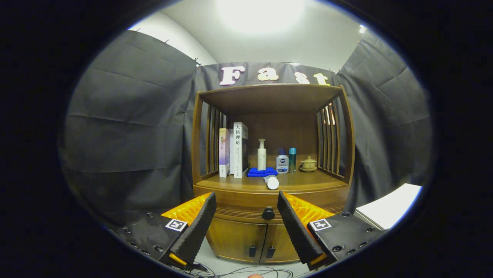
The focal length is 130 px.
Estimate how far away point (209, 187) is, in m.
0.39
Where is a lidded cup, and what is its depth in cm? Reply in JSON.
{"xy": [309, 163], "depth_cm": 56.7}
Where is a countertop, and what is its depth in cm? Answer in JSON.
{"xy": [308, 179], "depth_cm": 43.7}
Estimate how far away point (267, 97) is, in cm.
49.1
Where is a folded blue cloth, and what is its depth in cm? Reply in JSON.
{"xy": [262, 172], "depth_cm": 53.9}
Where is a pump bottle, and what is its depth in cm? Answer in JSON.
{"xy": [262, 154], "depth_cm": 60.7}
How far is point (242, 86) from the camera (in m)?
0.41
